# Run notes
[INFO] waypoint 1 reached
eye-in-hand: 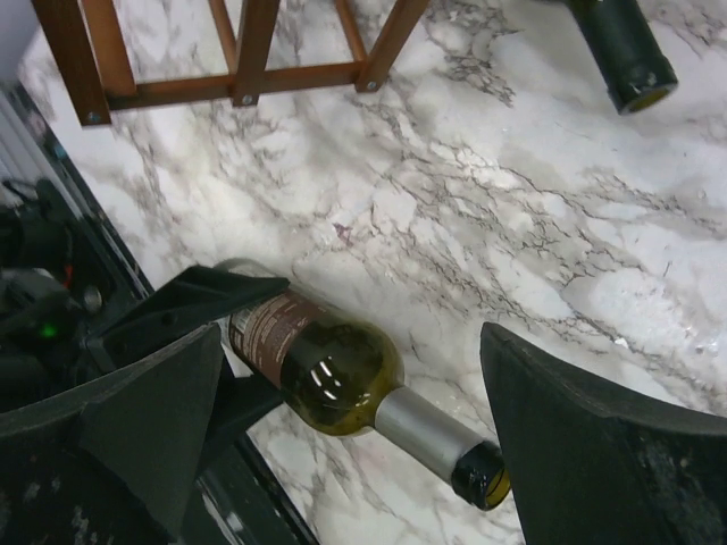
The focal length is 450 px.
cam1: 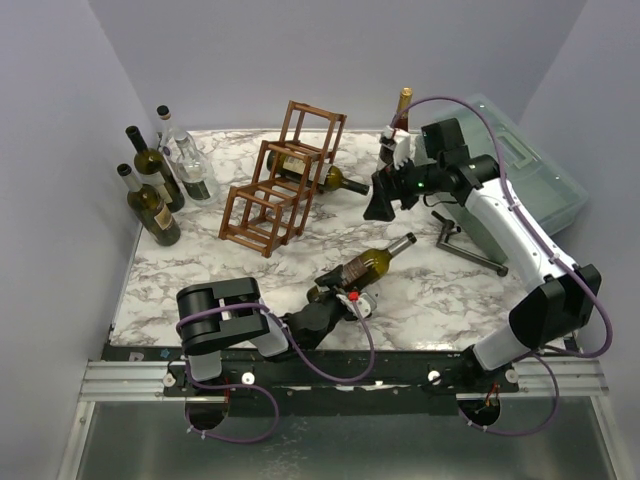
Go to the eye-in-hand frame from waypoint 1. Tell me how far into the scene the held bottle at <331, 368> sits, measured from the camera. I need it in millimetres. 246 mm
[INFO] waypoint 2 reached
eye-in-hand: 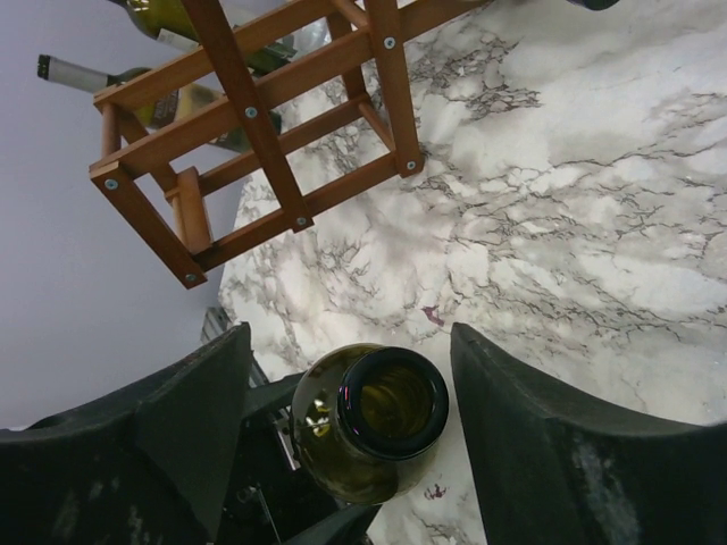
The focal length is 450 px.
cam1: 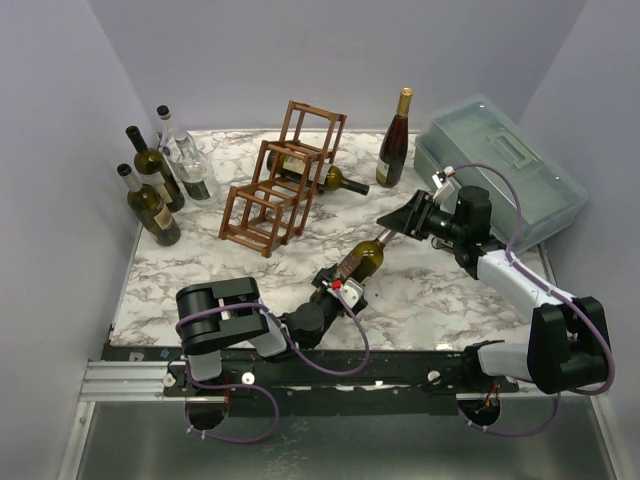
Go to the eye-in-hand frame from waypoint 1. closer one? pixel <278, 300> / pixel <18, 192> pixel <278, 300>
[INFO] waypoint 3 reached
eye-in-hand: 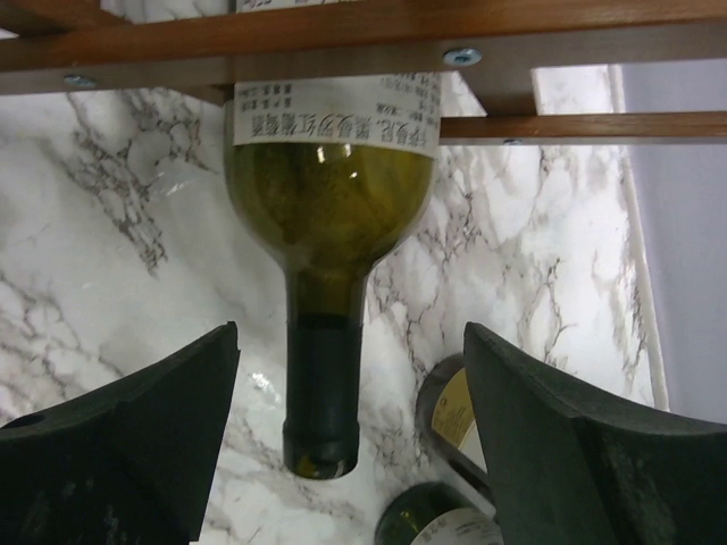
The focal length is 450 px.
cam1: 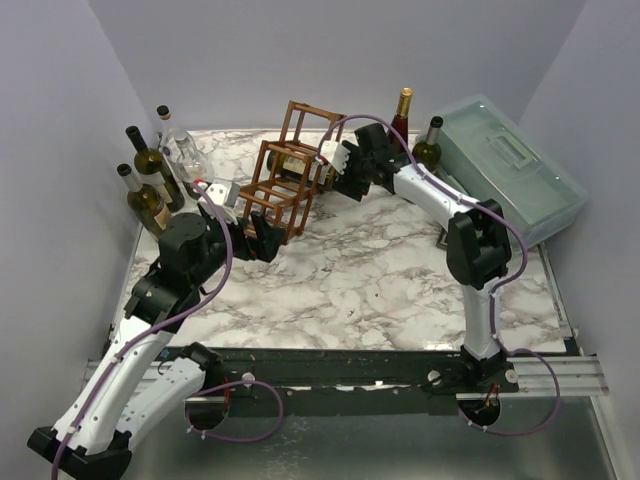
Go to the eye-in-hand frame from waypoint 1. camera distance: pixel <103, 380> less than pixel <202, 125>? yes
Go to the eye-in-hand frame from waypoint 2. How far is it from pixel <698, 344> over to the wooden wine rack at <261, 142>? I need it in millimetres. 284 mm
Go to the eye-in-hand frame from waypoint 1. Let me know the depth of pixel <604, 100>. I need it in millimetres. 311 mm
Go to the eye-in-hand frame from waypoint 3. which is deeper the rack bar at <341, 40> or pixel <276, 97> pixel <276, 97>
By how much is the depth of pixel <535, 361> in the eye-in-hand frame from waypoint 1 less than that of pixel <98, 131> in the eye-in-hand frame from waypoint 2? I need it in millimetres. 554 mm
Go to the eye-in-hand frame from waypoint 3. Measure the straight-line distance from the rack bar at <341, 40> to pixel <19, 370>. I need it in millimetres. 207 mm
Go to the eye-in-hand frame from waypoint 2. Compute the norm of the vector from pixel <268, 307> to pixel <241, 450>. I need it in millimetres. 335 mm
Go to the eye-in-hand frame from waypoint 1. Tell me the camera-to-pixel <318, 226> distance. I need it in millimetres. 406 mm
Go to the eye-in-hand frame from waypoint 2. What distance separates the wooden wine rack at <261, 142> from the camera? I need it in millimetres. 314 mm
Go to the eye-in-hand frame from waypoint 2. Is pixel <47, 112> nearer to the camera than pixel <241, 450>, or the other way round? pixel <241, 450>
